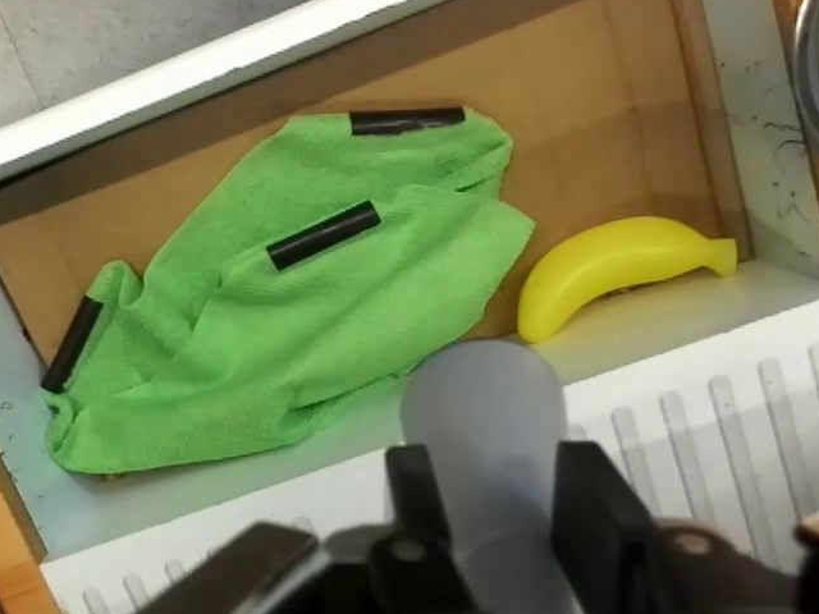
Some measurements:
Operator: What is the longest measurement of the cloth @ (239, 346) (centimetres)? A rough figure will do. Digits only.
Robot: 25
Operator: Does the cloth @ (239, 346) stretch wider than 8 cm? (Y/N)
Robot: Y
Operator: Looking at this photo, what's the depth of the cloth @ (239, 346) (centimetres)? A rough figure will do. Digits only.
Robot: 44
